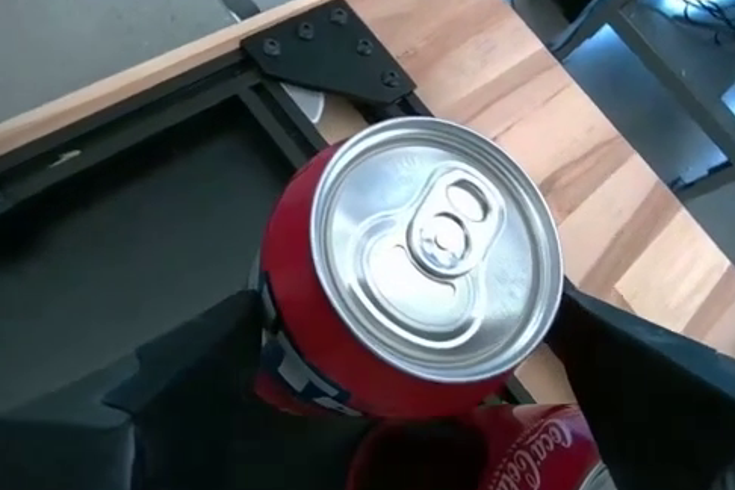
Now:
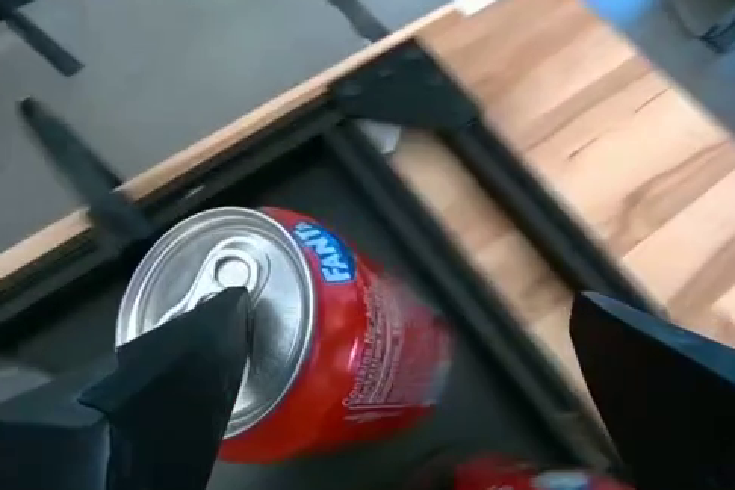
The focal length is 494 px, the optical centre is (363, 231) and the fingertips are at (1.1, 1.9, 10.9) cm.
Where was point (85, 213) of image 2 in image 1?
out of view
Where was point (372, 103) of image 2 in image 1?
[296, 66]
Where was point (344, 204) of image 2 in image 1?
[261, 180]
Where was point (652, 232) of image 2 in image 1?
[564, 217]
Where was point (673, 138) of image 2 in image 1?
[576, 130]
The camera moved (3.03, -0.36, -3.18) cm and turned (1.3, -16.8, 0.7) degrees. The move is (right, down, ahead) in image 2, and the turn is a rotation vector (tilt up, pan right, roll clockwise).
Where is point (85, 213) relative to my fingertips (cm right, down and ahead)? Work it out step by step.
Same point in image 1: out of view, so can't triangulate
Depth by eye ≈ 22.6 cm
Right of the camera ≈ -12.9 cm
Down from the camera ≈ -0.8 cm
Offset = (right, down, depth) - fingertips = (-12.9, -0.8, 22.6) - (1.1, 1.9, 10.9) = (-14.0, -2.7, 11.7) cm
Would closing now pinch that exact spot? no
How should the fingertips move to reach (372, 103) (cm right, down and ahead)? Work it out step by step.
Same point in image 1: (296, 66)
Lens distortion: small
With the camera's turn undone = (296, 66) rotated by (-1.3, 16.8, -0.7) degrees = (440, 78)
Shift in x = 440 - 372 = 68 px
Pixels from centre = 440 - 363 = 77 px
Depth = (focal length * move right - pixels from centre * move ahead) / shift = (494 * 3.03 - 77 * (-3.18)) / 68 = (1496.82 - (-244.86)) / 68 = 1741.68 / 68 = 25.6 cm
Right of the camera = (x - centre x) * depth / focal length = (372 - 363) * 25.6 / 494 = 0.5 cm
Down from the camera = (y - centre y) * depth / focal length = (103 - 231) * 25.6 / 494 = -6.6 cm
Offset = (right, down, depth) - fingertips = (0.5, -6.6, 25.6) - (1.1, 1.9, 10.9) = (-0.6, -8.5, 14.7) cm
Would closing now pinch that exact spot? no
